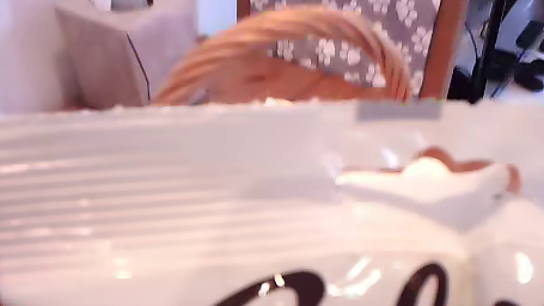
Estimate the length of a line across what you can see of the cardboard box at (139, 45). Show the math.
Physical size: about 13.6 cm
Edge pixels: (70, 51), (195, 42)
Size in the image = sqrt((195 - 70)^2 + (51 - 42)^2) = 125 px
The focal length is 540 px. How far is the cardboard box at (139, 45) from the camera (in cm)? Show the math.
Depth = focal length * physical size / size in the image = 540 * 13.6 / 125 = 58.8 cm
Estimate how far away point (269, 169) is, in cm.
7.3
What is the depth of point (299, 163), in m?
0.07
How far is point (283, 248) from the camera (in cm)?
6.9
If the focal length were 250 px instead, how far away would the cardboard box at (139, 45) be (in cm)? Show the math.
Depth = focal length * physical size / size in the image = 250 * 13.6 / 125 = 27.2 cm
